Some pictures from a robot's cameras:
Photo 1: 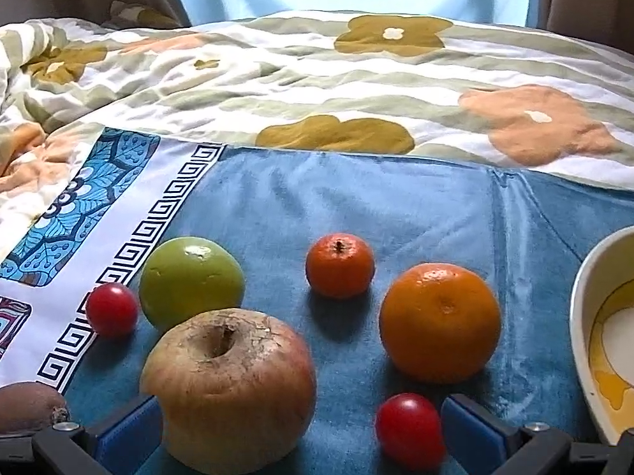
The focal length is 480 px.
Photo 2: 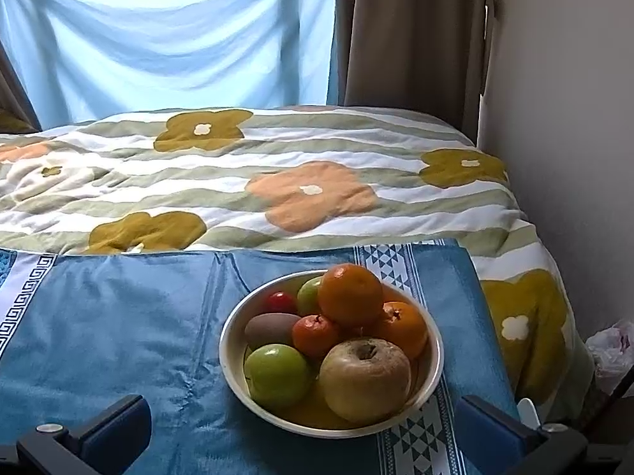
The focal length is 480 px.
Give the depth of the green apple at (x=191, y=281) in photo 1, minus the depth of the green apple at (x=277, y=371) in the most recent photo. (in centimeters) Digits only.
-14.4

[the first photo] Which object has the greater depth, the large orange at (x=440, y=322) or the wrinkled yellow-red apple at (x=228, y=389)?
large orange

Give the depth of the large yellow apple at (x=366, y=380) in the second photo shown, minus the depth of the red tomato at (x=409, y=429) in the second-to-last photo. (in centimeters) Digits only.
16.9

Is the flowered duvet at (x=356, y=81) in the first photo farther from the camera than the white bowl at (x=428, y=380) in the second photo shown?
Yes

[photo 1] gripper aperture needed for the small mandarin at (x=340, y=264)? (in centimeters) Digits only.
3.8

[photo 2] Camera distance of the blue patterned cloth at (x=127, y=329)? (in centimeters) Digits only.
47.8

